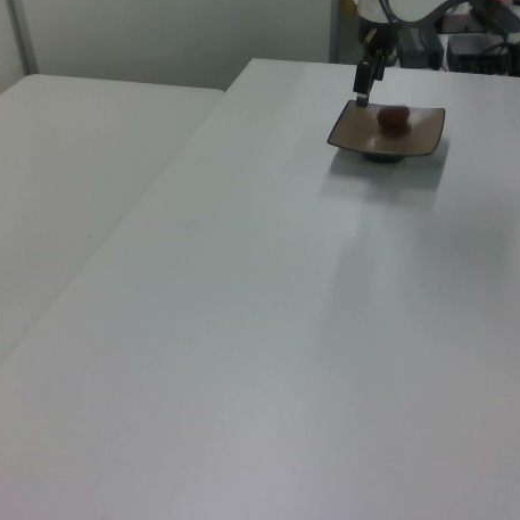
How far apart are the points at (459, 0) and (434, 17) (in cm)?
4.6
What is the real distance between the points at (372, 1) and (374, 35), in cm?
6.7
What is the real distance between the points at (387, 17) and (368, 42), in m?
0.063
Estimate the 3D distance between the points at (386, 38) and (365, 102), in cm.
13.3
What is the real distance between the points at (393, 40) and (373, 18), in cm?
6.2
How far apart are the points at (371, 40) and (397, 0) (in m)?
0.184
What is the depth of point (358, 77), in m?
1.243
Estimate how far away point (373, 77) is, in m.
1.264
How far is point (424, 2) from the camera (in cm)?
101.5
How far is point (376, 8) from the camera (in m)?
1.163
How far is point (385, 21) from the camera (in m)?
1.175
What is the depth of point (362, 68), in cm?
122.9
